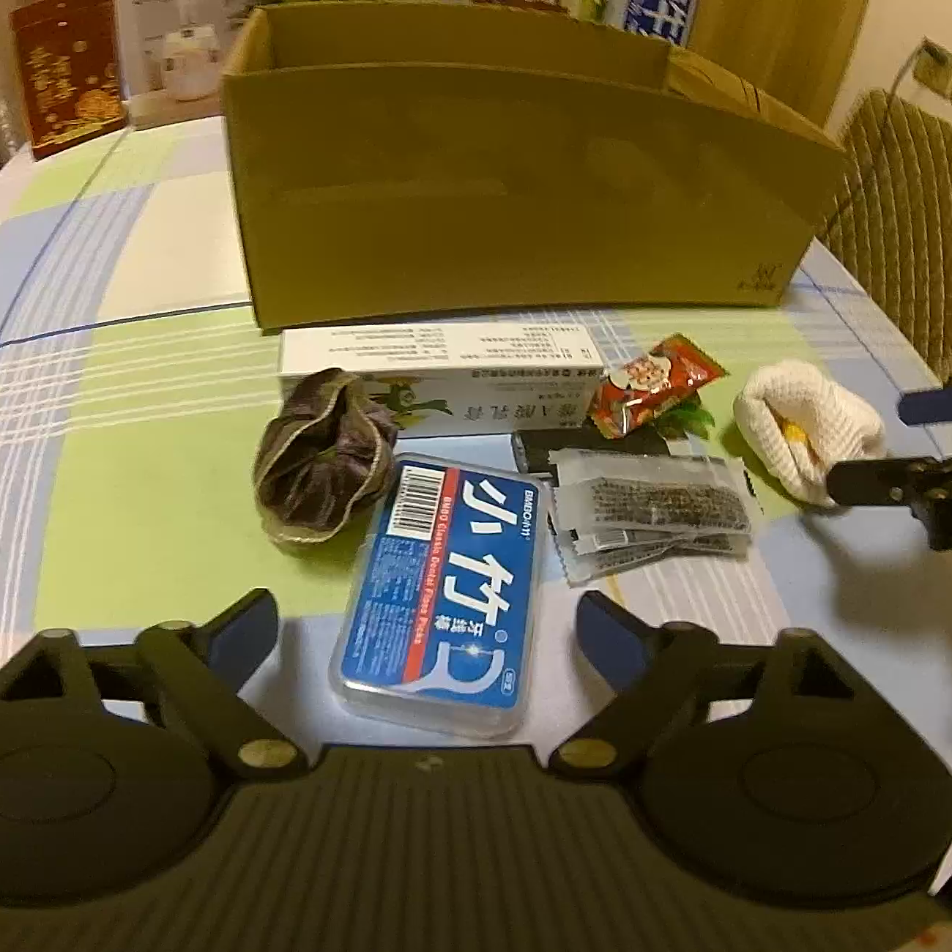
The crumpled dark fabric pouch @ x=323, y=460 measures 0.042 meters across.
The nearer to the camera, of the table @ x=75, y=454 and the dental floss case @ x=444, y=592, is the dental floss case.
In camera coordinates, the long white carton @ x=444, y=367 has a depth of 0.201 meters.
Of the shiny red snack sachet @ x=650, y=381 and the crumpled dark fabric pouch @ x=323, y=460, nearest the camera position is the crumpled dark fabric pouch.
